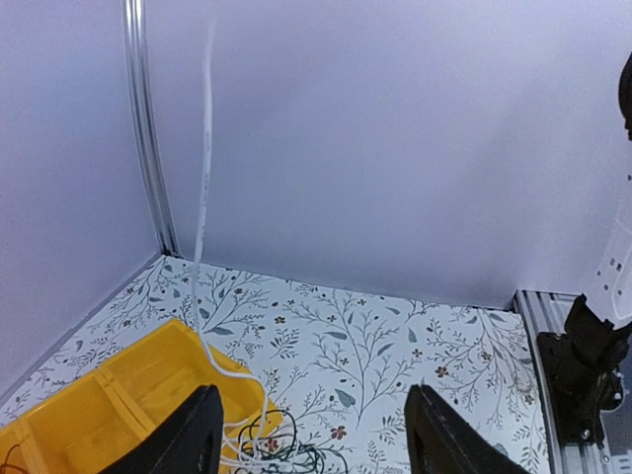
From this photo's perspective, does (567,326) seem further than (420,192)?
No

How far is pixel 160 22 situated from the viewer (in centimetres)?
49.6

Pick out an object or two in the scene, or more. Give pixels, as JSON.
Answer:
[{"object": "thin white cable", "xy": [205, 148]}]

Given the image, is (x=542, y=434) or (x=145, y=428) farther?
(x=542, y=434)

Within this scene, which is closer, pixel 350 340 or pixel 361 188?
pixel 350 340

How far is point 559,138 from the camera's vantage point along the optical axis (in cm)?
40.7

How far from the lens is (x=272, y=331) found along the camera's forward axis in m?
0.481

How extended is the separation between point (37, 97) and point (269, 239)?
486 mm

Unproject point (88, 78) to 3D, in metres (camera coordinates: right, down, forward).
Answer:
(-0.387, -0.265, 0.450)

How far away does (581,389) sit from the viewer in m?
0.300

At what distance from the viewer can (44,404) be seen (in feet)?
0.819

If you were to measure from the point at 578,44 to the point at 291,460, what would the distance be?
0.657 meters

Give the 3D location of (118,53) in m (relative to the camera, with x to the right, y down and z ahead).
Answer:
(-0.364, -0.333, 0.496)

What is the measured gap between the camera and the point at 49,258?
434 millimetres

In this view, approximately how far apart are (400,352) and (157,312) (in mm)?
389

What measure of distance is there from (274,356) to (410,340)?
0.640 ft

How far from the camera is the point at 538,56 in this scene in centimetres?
36.3

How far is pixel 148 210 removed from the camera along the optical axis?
0.664m
